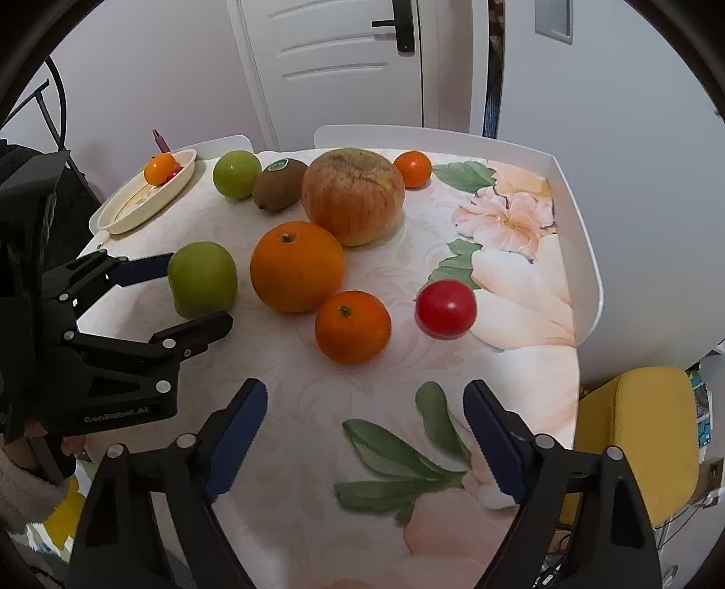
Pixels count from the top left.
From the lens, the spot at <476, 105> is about 0.25 m away.
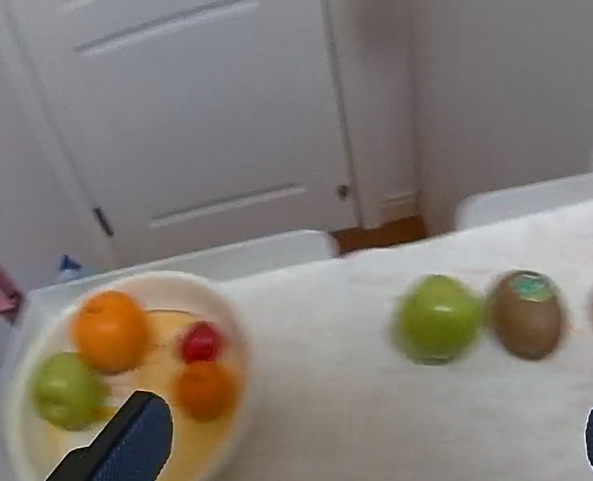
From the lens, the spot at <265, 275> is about 0.39 m away.
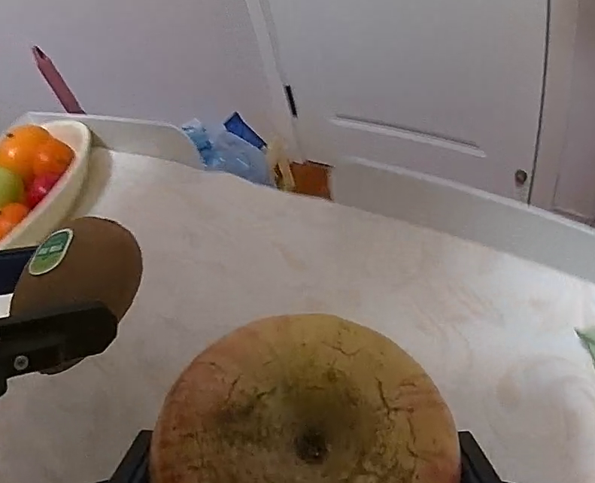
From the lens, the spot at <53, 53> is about 0.82 m away.
